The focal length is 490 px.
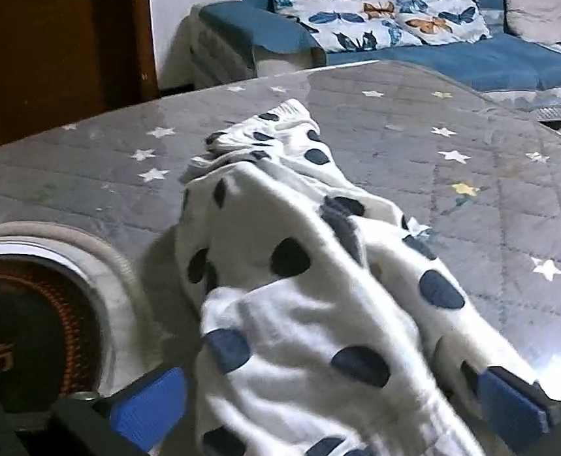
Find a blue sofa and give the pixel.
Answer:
(461, 61)

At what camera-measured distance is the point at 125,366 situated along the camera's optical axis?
0.799ft

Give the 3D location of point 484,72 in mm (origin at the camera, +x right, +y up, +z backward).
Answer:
(806, 636, -1754)

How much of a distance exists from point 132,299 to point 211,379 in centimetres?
11.7

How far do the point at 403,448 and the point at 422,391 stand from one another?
2.3 cm

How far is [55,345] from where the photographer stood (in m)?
0.257

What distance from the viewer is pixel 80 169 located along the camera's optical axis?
1.400 feet

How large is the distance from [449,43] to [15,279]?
2.212 m

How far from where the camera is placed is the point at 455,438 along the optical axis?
15.3 centimetres

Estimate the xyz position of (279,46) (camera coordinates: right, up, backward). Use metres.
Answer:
(-0.013, 0.538, -1.367)

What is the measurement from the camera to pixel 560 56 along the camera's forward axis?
2043mm

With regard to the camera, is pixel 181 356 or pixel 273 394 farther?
pixel 181 356

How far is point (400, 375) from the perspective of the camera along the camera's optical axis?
0.536ft

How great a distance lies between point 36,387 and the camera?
0.763 feet

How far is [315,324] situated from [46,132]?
45.9 cm

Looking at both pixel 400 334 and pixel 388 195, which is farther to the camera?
pixel 388 195

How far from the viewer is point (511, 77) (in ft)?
5.894

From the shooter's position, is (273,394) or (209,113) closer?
(273,394)
